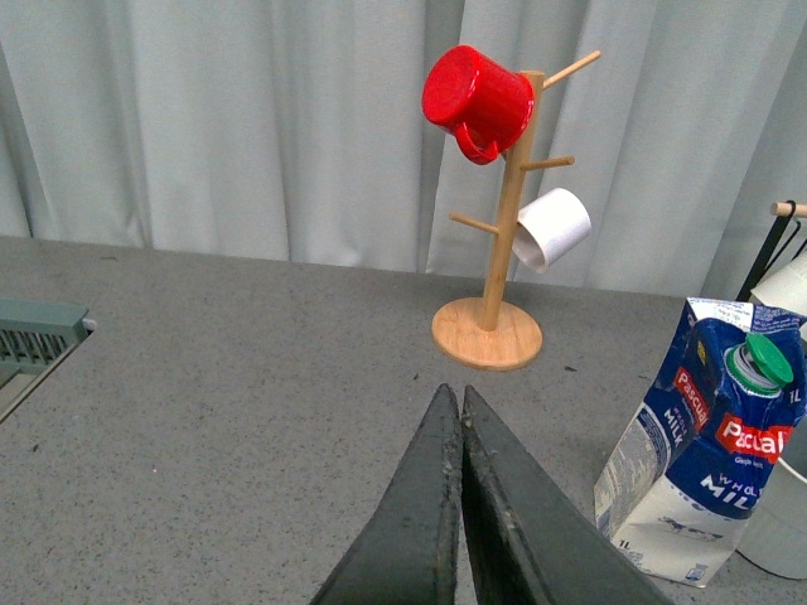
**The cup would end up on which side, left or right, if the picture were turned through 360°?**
Right

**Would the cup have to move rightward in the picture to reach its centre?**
No

